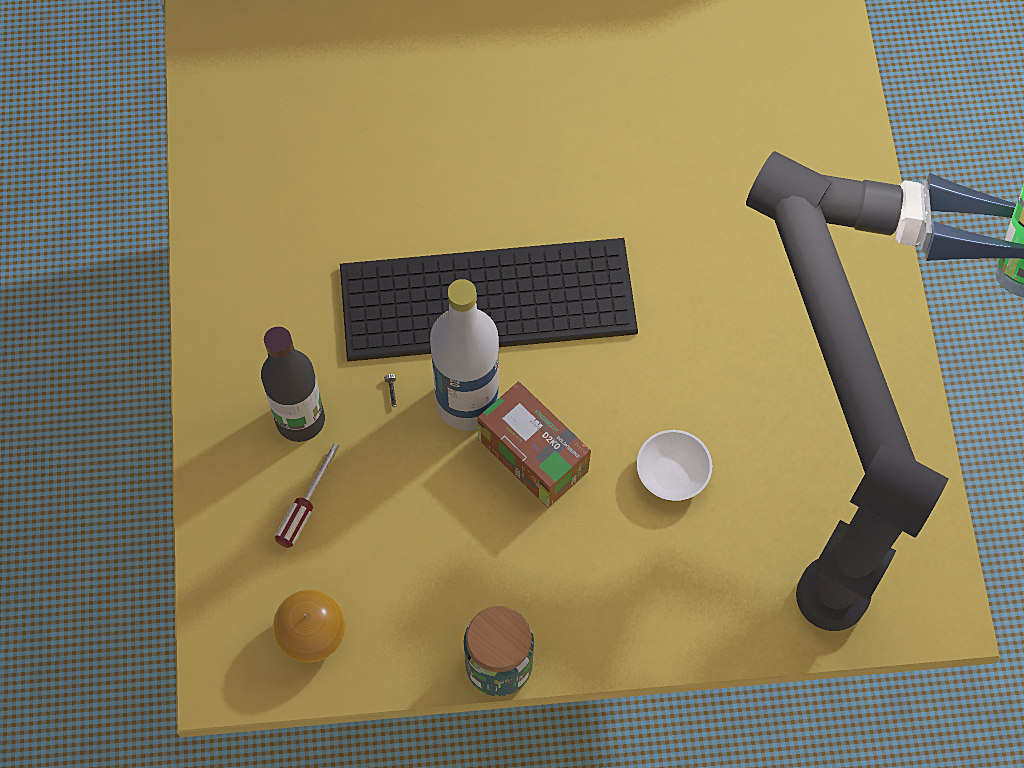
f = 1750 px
Q: How far off is the surface at (622, 269) from whoever took this picture (feet)? Just the number.
A: 7.1
Q: whether the surface at (856, 312) is farther from the viewer than the box near (533, 444)
Answer yes or no.
A: No.
Q: For the surface at (878, 370) and the bowl near (674, 465), which is farther from the camera?
A: bowl near (674, 465)
Q: Find the real distance, not the image one, between the box near (533, 444) and the jar near (498, 651). Use feet. Just the number.
A: 0.9
Q: The surface at (678, 742) or the jar near (498, 651), farther from camera?
A: surface at (678, 742)
Q: how far is the bowl near (674, 465) from the bottle near (291, 388) in real life
Use feet. Just the number.
A: 1.5
